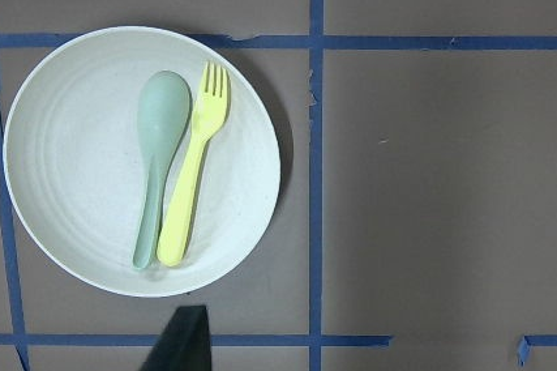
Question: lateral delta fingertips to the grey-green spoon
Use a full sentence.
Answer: Taken left-right from the claw, the grey-green spoon is located 0.159 m left.

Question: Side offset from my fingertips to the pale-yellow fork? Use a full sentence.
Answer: The arm's lateral step to align the jaws with the pale-yellow fork is 0.132 m left.

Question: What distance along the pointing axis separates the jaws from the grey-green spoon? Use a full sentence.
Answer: The forward distance from the fingertips along the tool axis to the grey-green spoon is 0.291 m.

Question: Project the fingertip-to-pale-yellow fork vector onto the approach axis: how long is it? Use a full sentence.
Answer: The pale-yellow fork lies ahead of the gripper tips, along the gripper axis, by 0.293 m.

